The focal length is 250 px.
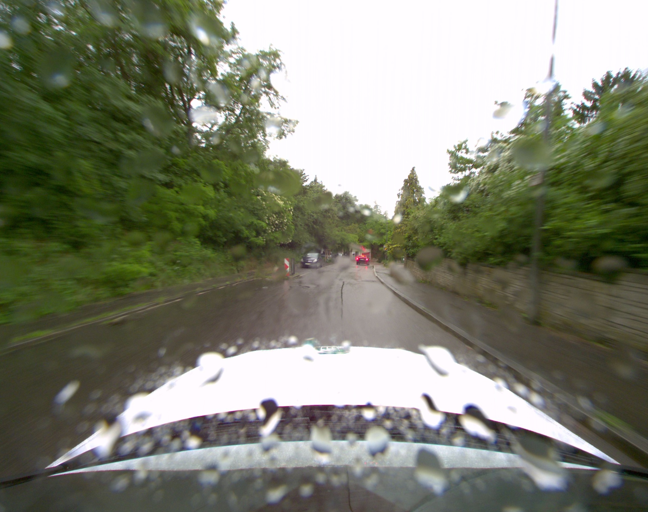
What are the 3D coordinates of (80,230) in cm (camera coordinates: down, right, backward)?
(-72, -691, -720)

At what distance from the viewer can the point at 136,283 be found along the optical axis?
8.11 m

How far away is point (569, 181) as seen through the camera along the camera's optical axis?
19.5ft

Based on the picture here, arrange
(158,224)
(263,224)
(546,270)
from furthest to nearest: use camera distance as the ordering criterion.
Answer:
(263,224)
(158,224)
(546,270)

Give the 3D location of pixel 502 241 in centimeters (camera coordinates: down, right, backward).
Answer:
(-35, 443, -628)

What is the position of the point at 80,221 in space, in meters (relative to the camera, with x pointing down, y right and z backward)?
(-0.98, -6.92, -7.20)

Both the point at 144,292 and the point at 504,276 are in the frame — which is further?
the point at 144,292

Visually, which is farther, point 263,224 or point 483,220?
point 263,224

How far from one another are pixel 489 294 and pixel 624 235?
3.57 meters

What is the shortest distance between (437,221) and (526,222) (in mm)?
4978

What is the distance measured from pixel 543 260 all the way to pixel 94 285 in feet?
34.9

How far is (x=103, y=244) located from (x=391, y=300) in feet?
30.5

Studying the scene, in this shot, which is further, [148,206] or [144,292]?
[148,206]

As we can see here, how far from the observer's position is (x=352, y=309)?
6.88m

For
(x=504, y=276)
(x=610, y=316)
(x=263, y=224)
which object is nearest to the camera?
(x=610, y=316)

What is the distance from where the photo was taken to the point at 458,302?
7264mm

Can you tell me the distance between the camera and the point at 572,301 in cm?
441

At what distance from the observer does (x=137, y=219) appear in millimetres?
9310

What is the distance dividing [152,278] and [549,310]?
11110 millimetres

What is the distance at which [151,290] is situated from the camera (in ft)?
28.0

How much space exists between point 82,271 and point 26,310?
1661 mm

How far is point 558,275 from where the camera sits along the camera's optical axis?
4.71 metres

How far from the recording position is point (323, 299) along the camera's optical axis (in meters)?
8.34
